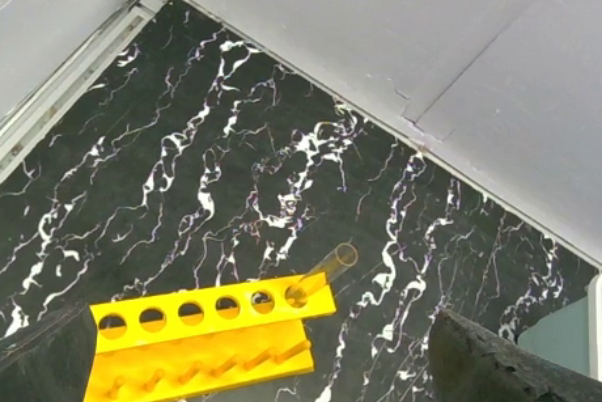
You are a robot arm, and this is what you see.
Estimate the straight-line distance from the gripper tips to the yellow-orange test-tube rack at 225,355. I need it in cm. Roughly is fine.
About 39 centimetres straight-line.
